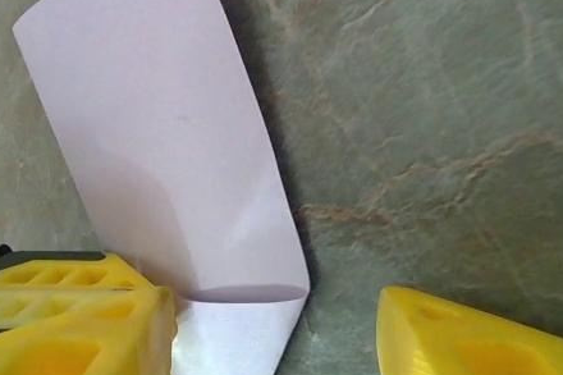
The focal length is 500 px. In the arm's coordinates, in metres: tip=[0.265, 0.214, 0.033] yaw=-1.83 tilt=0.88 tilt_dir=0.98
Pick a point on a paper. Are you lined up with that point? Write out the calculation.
Paper: pixel (129, 49)
Where the gripper would land if lowered vertically: (341, 278)
Gap right in the image ≈ -0.070 m
Gap up in the image ≈ 0.046 m
Image right, in the arm's axes = (cos(yaw), sin(yaw)) = (cos(-1.83), sin(-1.83)) = (-0.256, -0.967)
Image up, in the arm's axes = (-sin(yaw), cos(yaw)) = (0.967, -0.256)
Move = gap right × image right + gap up × image up = -0.070 × (-0.256, -0.967) + 0.046 × (0.967, -0.256) = (0.062, 0.056) m
Target = tip + move = (0.265, 0.214) + (0.062, 0.056) = (0.327, 0.270) m
Distance to move = √(0.062² + 0.056²) = 0.084 m
Lined up (within 0.02 m)? 0.084 ≥ 0.02, so no
